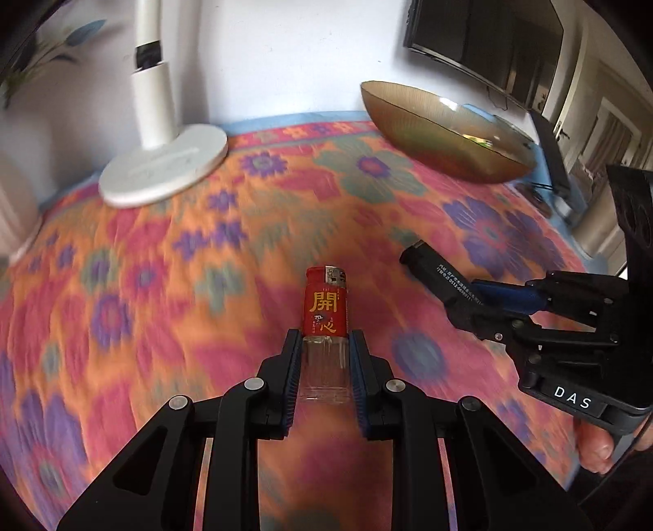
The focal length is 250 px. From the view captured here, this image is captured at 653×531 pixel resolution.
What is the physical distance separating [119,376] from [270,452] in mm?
90

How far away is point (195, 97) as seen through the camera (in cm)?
26.0

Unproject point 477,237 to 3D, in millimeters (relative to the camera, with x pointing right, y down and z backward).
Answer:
(143, -33, -200)

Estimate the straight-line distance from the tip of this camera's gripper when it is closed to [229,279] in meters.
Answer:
0.07

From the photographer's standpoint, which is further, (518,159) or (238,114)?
(238,114)

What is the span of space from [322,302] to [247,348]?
0.04 metres

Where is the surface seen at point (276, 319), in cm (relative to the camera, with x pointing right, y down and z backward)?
(-2.5, 2.5, -13.1)

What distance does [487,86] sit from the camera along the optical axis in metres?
0.49

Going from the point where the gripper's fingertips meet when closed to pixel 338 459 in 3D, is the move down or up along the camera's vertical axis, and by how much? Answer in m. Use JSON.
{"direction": "down", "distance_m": 0.049}

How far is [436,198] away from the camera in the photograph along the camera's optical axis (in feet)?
0.74

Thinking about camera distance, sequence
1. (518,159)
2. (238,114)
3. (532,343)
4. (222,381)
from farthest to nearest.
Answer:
(238,114), (518,159), (222,381), (532,343)

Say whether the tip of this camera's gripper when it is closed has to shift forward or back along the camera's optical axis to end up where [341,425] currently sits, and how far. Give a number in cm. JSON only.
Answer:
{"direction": "back", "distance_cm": 3.0}

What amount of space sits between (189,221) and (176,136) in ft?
0.51

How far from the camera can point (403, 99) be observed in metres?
0.34

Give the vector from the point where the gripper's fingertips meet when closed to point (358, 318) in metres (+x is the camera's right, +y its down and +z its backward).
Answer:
(0.020, -0.009, -0.007)

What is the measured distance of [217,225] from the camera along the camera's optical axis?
16.9 centimetres

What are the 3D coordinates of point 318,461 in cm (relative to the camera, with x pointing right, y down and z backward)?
(-0.2, 8.4, -8.9)

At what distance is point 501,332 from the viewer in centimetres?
10.3

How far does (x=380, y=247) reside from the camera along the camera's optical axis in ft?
0.57

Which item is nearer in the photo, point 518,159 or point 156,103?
point 156,103

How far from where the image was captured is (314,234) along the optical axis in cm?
17.4

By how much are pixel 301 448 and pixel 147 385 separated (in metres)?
0.08

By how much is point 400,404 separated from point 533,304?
12.3 cm

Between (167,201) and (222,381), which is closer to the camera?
(222,381)

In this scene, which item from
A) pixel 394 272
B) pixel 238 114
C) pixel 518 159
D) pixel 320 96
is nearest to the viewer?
pixel 394 272

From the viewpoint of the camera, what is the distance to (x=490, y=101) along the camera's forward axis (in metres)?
0.55

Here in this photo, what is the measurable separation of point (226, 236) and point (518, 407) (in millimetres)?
229
